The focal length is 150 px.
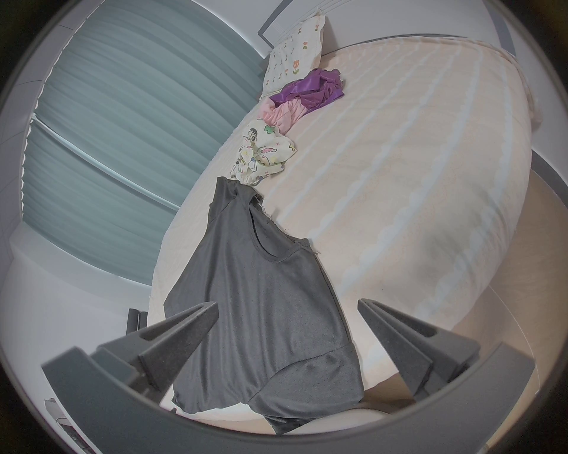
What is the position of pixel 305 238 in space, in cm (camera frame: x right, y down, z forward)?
(3.0, 1.6, 20.7)

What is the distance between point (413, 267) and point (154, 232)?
2.225m

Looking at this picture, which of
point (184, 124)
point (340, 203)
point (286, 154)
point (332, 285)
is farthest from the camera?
point (184, 124)

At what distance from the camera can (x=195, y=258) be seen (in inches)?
17.17

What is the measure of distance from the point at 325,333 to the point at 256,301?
0.115m

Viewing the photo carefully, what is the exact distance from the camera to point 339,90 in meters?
0.305

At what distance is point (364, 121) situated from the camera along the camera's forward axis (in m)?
0.228

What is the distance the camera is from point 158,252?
171.8 centimetres

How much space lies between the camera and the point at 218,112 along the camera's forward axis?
1183mm

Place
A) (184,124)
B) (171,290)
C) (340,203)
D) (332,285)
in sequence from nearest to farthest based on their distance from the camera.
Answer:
1. (332,285)
2. (340,203)
3. (171,290)
4. (184,124)

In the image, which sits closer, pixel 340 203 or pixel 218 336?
pixel 340 203

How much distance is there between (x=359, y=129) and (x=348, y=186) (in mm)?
129

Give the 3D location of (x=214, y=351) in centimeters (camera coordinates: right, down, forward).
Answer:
(-13.0, 23.4, 22.5)

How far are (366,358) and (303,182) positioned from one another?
0.867 ft

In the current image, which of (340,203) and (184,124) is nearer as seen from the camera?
(340,203)

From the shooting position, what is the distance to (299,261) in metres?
0.197

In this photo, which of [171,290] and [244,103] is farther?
[244,103]

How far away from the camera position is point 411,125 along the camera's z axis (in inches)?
6.42

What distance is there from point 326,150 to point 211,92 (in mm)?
1533

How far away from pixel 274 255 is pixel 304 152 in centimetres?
22.2

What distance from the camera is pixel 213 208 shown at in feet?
1.449

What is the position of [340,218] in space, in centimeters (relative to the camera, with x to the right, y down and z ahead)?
(7.4, -1.1, 19.2)

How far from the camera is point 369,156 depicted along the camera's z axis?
0.648ft
